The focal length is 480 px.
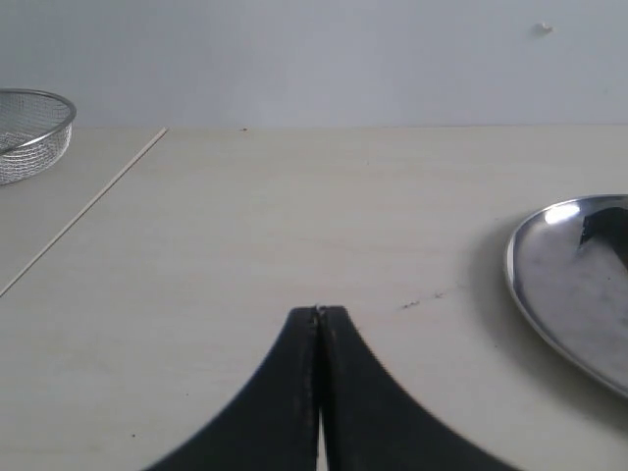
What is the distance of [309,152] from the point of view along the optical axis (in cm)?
62.3

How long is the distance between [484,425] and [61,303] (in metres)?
0.340

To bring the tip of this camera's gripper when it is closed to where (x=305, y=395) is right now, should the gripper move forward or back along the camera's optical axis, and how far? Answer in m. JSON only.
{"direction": "back", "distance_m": 0.042}

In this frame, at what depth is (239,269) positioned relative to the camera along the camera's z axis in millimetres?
432

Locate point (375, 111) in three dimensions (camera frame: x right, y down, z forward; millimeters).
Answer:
(86, -140, 660)

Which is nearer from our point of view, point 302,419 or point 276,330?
point 302,419

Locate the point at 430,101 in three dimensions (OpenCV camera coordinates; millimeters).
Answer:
(156, -148, 642)

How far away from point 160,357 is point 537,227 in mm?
331

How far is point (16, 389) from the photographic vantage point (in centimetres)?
33.9

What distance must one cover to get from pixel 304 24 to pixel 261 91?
0.110 metres

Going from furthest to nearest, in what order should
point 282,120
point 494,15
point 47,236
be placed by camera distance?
point 282,120
point 494,15
point 47,236

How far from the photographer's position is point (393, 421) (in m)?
0.070

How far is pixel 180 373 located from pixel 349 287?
0.481ft

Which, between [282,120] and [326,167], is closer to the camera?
[326,167]

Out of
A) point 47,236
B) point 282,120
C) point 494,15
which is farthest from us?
point 282,120

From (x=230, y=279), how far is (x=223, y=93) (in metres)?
0.344

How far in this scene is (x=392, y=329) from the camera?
359 millimetres

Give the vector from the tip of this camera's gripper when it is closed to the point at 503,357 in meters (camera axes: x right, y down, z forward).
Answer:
(0.128, 0.066, 0.211)

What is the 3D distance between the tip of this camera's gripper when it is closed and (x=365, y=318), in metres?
0.258

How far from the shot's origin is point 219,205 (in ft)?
1.736

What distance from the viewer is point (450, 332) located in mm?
352

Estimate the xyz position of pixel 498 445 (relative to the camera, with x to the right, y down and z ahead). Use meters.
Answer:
(0.107, 0.133, 0.280)

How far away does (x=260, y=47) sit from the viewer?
0.630 meters

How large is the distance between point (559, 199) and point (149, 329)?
404 millimetres

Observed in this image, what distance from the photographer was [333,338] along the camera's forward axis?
97 millimetres

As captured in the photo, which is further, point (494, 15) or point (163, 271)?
point (494, 15)

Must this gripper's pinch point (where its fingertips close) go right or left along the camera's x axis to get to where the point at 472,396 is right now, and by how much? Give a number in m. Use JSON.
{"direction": "right", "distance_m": 0.099}
